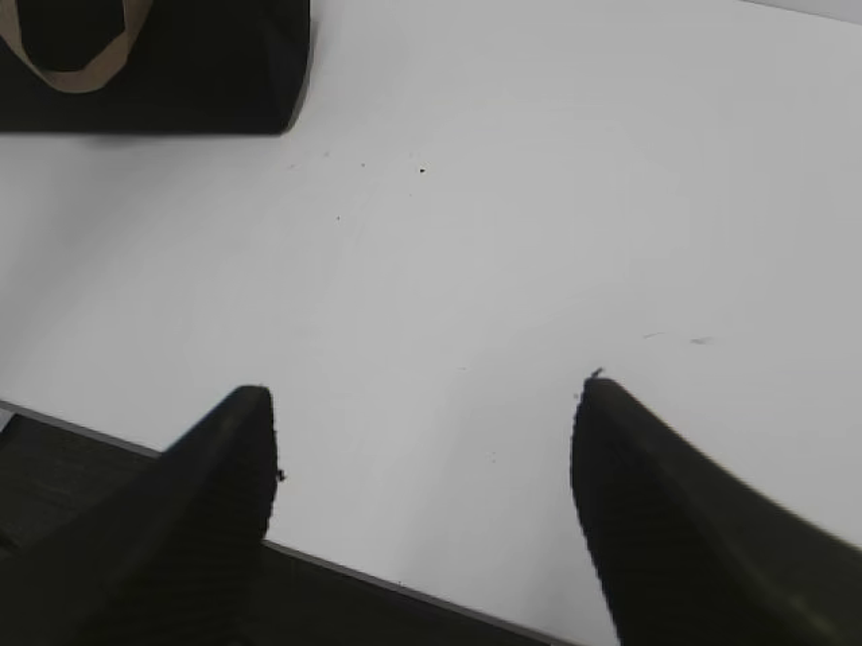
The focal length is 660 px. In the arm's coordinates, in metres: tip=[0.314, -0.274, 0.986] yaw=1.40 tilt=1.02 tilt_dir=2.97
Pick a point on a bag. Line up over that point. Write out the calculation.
Bag: pixel (155, 69)
Where the gripper would land: (417, 620)
Gap right in the image ≈ -0.177 m
Gap up in the image ≈ 0.338 m
Image right, in the arm's axes = (cos(yaw), sin(yaw)) = (cos(1.40), sin(1.40)) = (0.170, 0.985)
Image up, in the arm's axes = (-sin(yaw), cos(yaw)) = (-0.985, 0.170)
Move = gap right × image right + gap up × image up = -0.177 × (0.170, 0.985) + 0.338 × (-0.985, 0.170) = (-0.363, -0.117) m
Goal = tip + move = (0.314, -0.274) + (-0.363, -0.117) = (-0.049, -0.391) m
Length of the move = √((-0.363)² + (-0.117)²) = 0.381 m
Already lined up (within 0.02 m)? 0.381 ≥ 0.02, so no
